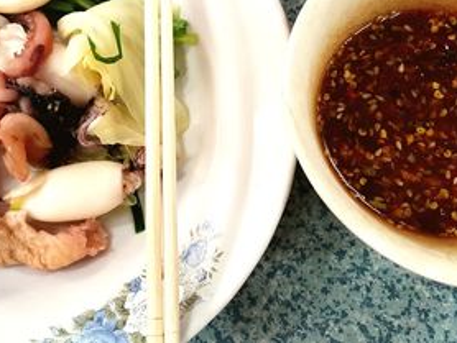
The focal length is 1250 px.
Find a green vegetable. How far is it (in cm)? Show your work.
Location: (119, 73)
Edge pixels: (99, 4), (135, 145)
Apparent size = sqrt((135 - 99)^2 + (145 - 4)^2) = 146 px
True size: about 6.2 cm
Depth = focal length * true size / apparent size = 1250 * 6.2 / 146 = 53.1 cm
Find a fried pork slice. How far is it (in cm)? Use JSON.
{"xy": [38, 243], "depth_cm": 51.3}
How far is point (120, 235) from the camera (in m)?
0.531
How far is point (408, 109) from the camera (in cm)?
49.6
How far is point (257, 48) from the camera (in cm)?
51.1
